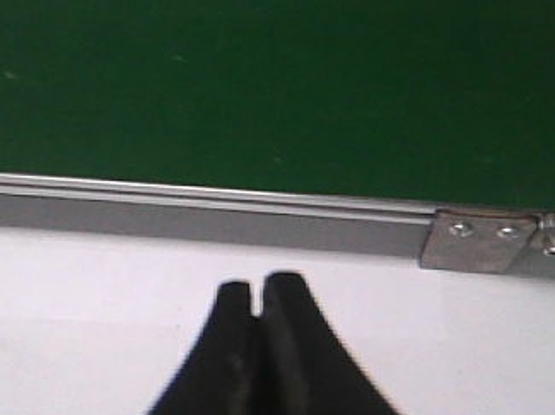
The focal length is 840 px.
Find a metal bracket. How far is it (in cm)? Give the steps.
Location: (470, 239)
Endpoints: (427, 237), (526, 245)
Span in the image = √((526 − 427)² + (245 − 237)²) = 99 px
Physical span ≈ 3.5 cm
Distance from the camera = focal length × physical span ÷ span in the image = 840 × 3.5 ÷ 99 = 29.7 cm
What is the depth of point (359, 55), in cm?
30.6
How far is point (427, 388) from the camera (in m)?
0.323
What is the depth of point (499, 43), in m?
0.305
